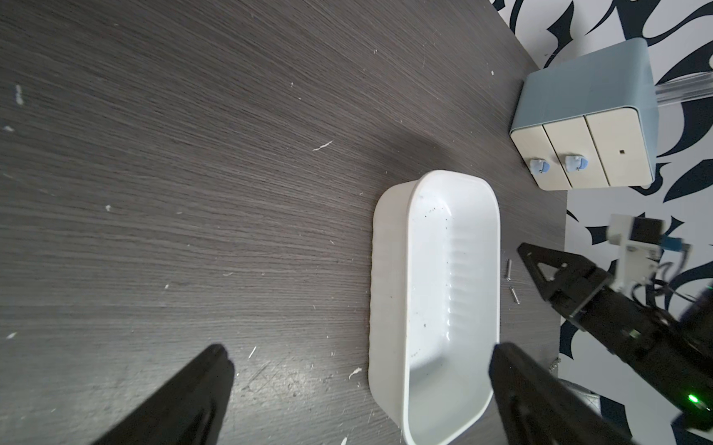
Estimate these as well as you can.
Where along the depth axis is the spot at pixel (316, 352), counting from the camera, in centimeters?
26.1 cm
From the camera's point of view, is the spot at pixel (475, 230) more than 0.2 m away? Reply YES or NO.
YES
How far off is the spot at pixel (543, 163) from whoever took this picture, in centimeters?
49.4 cm
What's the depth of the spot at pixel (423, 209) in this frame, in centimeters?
34.3 cm
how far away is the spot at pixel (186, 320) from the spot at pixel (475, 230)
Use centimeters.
30.4 cm
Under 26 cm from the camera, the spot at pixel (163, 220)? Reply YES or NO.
YES
